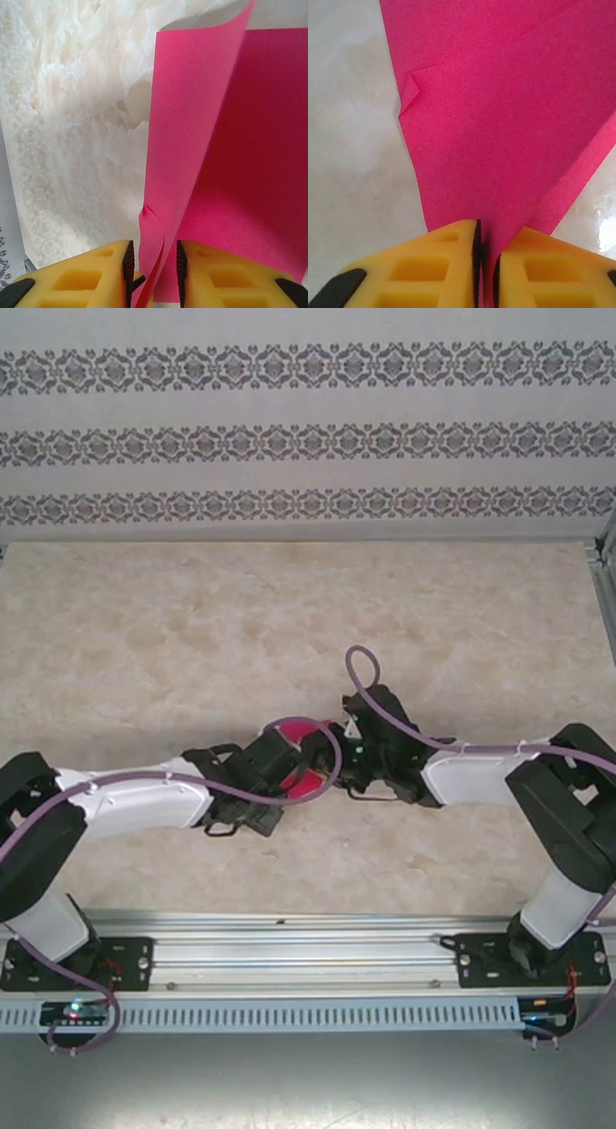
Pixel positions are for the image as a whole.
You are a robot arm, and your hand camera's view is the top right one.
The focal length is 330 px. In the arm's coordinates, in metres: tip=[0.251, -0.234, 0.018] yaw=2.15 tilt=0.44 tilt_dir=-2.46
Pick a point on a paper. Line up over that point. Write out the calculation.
Paper: at (540, 40)
Spot straight below the gripper: (488, 227)
Gap right in the picture ≈ 0.015 m
Gap up in the picture ≈ 0.056 m
Picture right, in the arm's axes = (cos(yaw), sin(yaw)) = (cos(2.15), sin(2.15)) = (-0.547, 0.837)
Picture up, in the arm's axes = (-sin(yaw), cos(yaw)) = (-0.837, -0.547)
Move = gap right × picture right + gap up × picture up = 0.015 × (-0.547, 0.837) + 0.056 × (-0.837, -0.547) = (-0.055, -0.018) m
New position = tip + move = (0.251, -0.234) + (-0.055, -0.018) = (0.196, -0.252) m
Distance to move = √((-0.055)² + (-0.018)²) = 0.058 m
Lined up already (within 0.02 m)? 0.058 ≥ 0.02, so no
